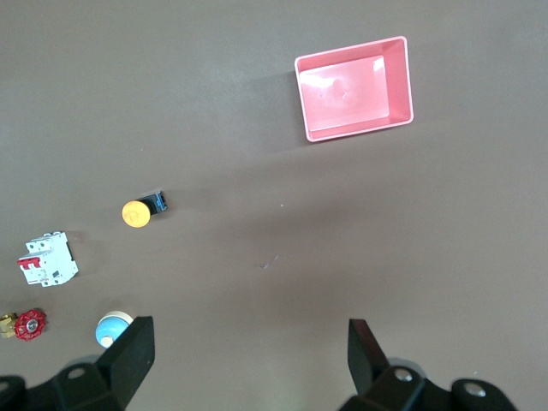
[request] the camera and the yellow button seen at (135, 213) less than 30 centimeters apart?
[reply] no
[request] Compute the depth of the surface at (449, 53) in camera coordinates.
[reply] Somewhere near 48.5 centimeters.
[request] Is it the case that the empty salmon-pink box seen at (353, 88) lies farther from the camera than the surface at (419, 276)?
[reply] no
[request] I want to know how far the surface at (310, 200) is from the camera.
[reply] Around 54.2 centimeters.
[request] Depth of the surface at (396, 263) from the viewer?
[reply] The surface at (396, 263) sits about 57.0 centimeters away.
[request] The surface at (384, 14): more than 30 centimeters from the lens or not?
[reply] yes
